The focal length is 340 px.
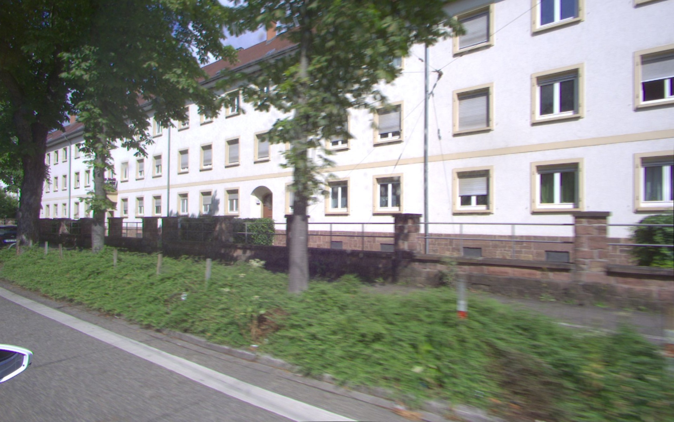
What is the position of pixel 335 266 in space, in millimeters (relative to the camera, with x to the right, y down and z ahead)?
(-58, 1276, 9318)

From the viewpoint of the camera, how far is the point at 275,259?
34.9 ft

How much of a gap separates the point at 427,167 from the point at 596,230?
8.30 metres

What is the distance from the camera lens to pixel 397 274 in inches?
325

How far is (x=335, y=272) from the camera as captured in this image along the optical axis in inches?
367

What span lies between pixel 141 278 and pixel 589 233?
8117 millimetres

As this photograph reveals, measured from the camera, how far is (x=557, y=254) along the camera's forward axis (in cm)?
1161

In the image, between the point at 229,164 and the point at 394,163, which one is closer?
the point at 394,163

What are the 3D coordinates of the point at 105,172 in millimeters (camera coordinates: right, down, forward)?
(-5650, -1047, 8377)

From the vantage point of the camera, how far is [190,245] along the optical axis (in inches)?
529

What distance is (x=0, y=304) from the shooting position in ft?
21.2

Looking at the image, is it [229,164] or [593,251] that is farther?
[229,164]

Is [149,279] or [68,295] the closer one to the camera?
[149,279]

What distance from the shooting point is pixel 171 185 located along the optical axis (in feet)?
84.1

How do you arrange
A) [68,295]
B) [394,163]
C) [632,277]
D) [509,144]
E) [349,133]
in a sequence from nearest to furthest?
[349,133], [632,277], [68,295], [509,144], [394,163]

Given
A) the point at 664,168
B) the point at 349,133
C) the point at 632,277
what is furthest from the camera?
the point at 664,168

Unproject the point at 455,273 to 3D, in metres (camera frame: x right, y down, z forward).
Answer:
(2.55, 1.17, 7.43)

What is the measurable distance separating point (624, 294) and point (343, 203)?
12406 mm

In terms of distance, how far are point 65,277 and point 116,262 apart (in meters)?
1.36

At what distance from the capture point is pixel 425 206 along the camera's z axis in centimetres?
1424

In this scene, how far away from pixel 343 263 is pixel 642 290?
601 cm

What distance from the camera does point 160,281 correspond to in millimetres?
6057

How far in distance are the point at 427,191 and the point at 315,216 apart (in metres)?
5.99
